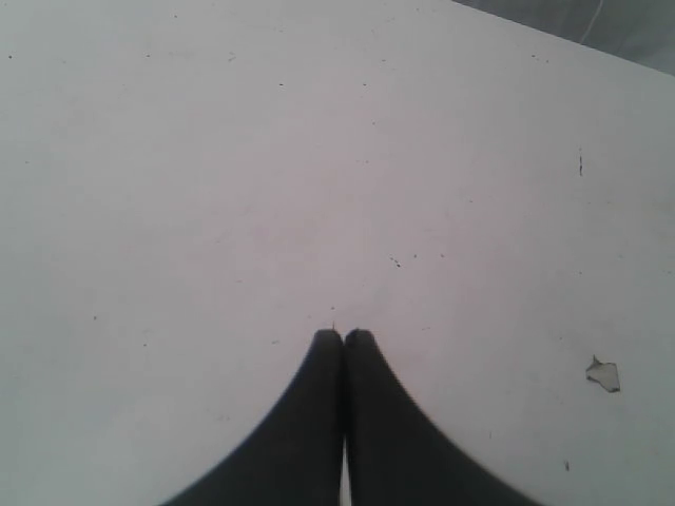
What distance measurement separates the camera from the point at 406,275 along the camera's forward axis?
1.103 ft

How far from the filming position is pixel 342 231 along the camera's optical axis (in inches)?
13.85

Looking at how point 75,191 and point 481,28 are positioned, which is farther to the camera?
point 481,28

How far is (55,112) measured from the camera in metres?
0.378

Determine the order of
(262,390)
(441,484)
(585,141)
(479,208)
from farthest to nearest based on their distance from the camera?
(585,141), (479,208), (262,390), (441,484)

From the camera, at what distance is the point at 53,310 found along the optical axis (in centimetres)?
27.2

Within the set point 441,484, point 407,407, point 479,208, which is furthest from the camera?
point 479,208

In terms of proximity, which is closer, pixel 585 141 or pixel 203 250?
pixel 203 250

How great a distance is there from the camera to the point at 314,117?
0.436 meters

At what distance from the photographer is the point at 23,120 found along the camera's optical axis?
36.5 centimetres

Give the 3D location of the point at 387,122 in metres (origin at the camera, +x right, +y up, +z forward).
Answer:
(0.045, 0.093, 0.452)

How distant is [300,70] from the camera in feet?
1.581

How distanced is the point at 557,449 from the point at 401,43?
16.74 inches

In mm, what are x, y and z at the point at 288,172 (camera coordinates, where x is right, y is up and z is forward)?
(-35, 42, 382)

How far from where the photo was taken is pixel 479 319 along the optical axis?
0.323 metres

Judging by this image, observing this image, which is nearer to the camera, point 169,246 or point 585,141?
point 169,246

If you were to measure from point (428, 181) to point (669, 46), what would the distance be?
1.886ft

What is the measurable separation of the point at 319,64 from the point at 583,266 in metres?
0.293

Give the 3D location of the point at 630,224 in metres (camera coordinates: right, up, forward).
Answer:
(0.237, 0.004, 0.422)

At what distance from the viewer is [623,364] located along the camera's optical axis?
323 mm

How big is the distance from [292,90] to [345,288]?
216mm

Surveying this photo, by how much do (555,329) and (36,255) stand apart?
31.2 cm
